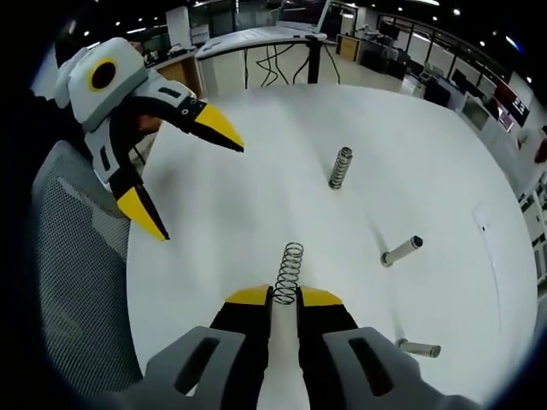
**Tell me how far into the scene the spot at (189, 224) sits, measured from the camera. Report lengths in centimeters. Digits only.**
19.2

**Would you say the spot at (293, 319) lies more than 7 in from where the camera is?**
No

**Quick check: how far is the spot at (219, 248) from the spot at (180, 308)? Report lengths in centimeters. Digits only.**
8.0

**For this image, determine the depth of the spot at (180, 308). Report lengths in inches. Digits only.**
5.6

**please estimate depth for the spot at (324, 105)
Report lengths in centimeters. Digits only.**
32.8

